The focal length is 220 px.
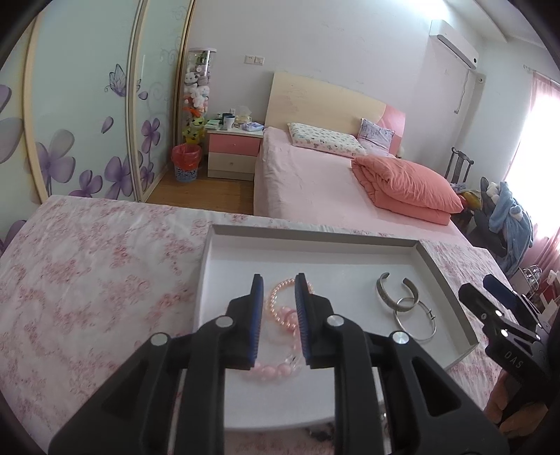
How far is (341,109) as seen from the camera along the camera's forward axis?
180.3 centimetres

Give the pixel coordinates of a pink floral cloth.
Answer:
(88, 273)

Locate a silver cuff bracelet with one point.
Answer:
[397, 291]

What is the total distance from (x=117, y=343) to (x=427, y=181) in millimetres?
1446

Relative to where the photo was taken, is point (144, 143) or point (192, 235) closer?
point (192, 235)

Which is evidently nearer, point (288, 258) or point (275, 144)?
point (288, 258)

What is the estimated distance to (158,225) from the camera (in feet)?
0.875

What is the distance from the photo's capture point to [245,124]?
1.705 meters

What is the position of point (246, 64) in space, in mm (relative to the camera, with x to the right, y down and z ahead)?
(-298, -1495, 1525)

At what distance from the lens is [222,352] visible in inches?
2.45

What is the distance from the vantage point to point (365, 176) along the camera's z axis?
4.267ft

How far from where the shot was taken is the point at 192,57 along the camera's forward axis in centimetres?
129.6

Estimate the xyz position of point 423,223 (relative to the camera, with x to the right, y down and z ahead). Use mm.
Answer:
(891, -33, 1112)

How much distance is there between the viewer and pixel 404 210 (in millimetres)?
1091

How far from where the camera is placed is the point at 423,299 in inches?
9.84

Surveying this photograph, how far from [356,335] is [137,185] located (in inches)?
63.58

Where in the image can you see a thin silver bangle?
(417, 320)

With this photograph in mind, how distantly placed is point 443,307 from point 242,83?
2109 millimetres

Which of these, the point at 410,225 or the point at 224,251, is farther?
the point at 410,225

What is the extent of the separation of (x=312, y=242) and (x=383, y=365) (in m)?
0.217

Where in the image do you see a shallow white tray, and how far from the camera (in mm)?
(315, 234), 272 mm
